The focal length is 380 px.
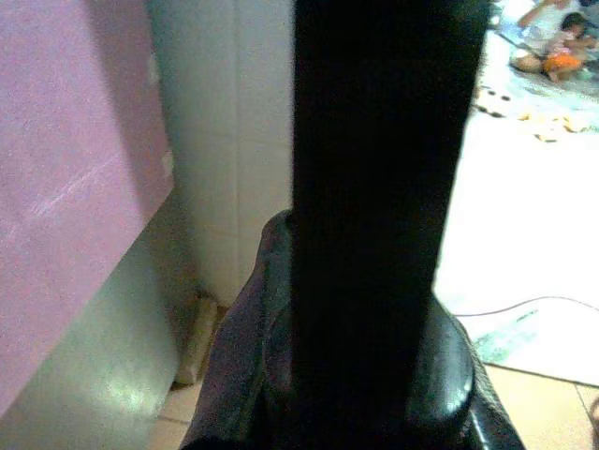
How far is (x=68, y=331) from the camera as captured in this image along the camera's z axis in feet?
1.246

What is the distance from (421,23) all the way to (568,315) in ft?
4.150

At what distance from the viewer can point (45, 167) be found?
314 mm

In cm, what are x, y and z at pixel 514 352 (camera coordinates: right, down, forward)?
(52.6, 32.3, 94.2)

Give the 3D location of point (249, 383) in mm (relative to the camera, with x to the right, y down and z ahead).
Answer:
(-8, 26, 61)

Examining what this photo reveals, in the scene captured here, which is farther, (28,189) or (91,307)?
(91,307)

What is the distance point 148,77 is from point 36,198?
216 millimetres

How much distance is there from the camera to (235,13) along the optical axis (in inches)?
20.49

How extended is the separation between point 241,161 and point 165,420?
53.4 cm

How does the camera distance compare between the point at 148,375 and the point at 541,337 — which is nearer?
the point at 148,375

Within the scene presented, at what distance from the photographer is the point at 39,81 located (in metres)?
0.298

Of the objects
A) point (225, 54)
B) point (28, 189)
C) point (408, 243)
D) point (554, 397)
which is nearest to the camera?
point (408, 243)

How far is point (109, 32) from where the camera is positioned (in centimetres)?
37.2

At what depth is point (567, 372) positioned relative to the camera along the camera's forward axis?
916 mm

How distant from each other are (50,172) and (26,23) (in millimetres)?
112

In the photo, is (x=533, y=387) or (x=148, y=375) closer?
(x=148, y=375)

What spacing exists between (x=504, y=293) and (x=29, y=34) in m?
1.172

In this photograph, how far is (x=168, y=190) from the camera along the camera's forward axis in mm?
556

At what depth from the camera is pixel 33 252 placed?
31.3 centimetres

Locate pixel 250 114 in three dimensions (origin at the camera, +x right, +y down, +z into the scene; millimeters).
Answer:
(-84, -174, 616)

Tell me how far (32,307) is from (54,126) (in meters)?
0.153

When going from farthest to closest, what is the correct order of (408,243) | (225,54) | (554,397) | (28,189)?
1. (554,397)
2. (225,54)
3. (28,189)
4. (408,243)

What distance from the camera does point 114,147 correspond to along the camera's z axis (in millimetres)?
407
